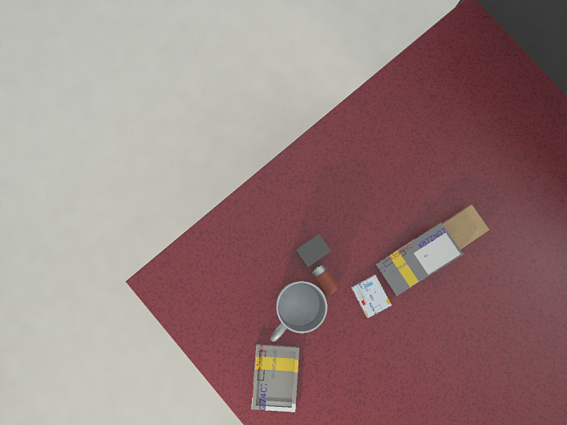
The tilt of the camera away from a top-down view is 7 deg.
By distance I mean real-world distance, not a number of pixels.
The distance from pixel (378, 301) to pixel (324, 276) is 0.104 m.
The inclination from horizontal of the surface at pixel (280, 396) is 0 deg.
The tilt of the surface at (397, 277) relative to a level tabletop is 12 deg.
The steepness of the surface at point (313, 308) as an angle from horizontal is 0 deg.
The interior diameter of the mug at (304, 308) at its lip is 0.076 m.
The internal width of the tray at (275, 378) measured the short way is 0.061 m.
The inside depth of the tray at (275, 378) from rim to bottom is 0.008 m.
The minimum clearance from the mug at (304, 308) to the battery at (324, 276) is 0.011 m.
